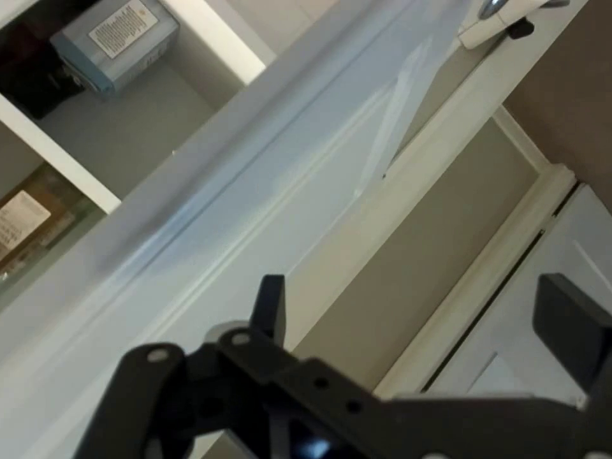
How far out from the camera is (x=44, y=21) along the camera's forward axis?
58.2cm

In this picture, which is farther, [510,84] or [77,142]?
[510,84]

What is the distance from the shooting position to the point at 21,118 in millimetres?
548

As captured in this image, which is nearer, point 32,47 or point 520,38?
point 32,47

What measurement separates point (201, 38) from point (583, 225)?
2418 millimetres

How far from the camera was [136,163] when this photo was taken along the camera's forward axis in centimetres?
77.4

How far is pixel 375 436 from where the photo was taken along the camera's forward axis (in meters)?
0.075

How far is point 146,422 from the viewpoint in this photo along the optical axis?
0.289 feet

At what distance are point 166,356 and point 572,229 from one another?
2671mm

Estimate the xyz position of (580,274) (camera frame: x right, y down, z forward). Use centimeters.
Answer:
(141.8, 23.3, 236.8)

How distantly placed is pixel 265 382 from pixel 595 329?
90 mm

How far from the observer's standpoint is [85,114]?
0.747 metres

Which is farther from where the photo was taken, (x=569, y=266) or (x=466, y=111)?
(x=569, y=266)

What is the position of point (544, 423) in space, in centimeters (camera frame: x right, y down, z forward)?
(4.5, 3.7, 8.7)

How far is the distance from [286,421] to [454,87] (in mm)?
978

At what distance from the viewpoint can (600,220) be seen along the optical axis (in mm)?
2448

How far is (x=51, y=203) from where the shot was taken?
2.022 ft
